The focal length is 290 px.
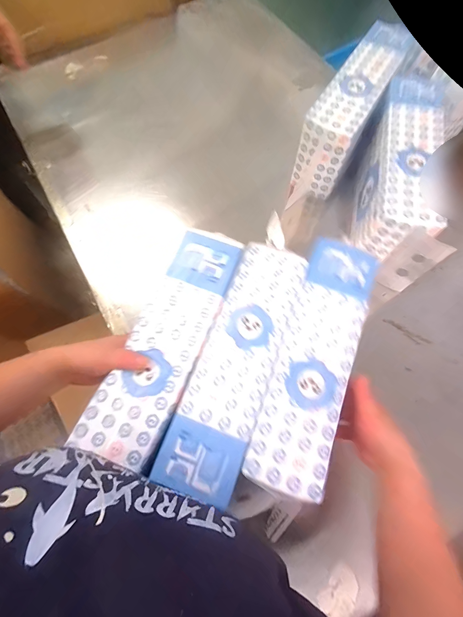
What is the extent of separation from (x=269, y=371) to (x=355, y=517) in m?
0.289

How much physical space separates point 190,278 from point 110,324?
0.232 metres

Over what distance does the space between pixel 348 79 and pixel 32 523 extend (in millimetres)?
726

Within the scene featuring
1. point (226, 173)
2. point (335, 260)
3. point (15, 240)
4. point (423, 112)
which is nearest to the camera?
point (335, 260)

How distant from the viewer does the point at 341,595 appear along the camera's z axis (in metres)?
0.397

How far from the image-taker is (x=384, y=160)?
18.37 inches

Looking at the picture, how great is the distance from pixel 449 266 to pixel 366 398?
40.6cm

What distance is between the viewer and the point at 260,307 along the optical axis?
376 millimetres

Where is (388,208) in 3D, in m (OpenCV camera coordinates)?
(0.230, -0.146, 0.424)

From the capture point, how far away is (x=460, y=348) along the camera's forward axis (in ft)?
1.677

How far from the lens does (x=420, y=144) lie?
0.470 m

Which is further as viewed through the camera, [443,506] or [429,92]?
[429,92]

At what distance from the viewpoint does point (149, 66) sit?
92.2cm

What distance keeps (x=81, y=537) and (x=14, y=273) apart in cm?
77.5

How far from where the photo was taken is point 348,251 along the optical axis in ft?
1.321

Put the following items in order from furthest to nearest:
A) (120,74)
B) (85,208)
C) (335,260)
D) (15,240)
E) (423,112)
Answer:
1. (120,74)
2. (15,240)
3. (85,208)
4. (423,112)
5. (335,260)

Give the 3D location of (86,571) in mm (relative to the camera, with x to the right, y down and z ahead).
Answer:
(-89, 162, 179)

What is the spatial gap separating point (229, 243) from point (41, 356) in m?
0.277

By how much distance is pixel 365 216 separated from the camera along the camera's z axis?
51.2 cm

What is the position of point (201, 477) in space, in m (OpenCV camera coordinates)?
(-0.032, 0.180, 0.309)

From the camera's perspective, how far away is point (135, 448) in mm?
319

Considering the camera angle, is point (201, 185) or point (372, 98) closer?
point (372, 98)

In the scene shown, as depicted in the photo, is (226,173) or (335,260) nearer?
(335,260)
